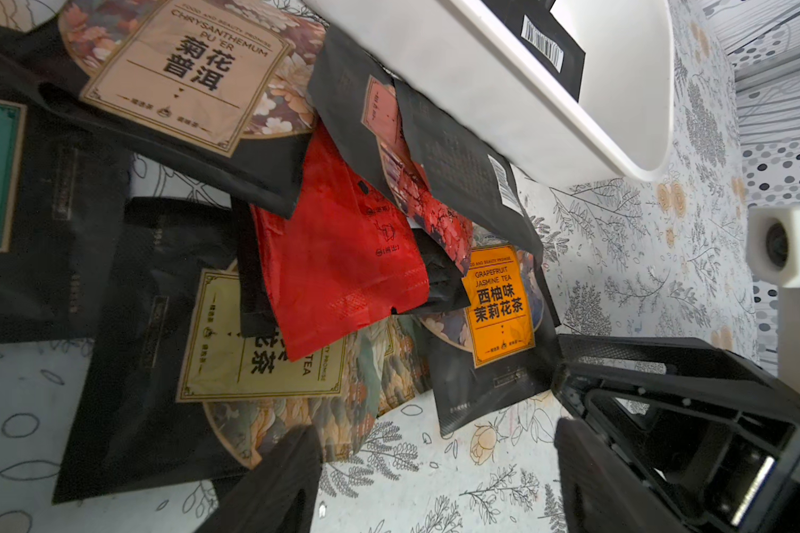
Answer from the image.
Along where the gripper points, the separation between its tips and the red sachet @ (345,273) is 3.3 centimeters.
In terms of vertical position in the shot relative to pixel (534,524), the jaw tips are further up.
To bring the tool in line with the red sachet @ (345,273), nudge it left.
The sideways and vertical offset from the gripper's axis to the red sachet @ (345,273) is 2.7 centimeters to the left and 2.7 centimeters up.
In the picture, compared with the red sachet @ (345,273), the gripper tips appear lower.
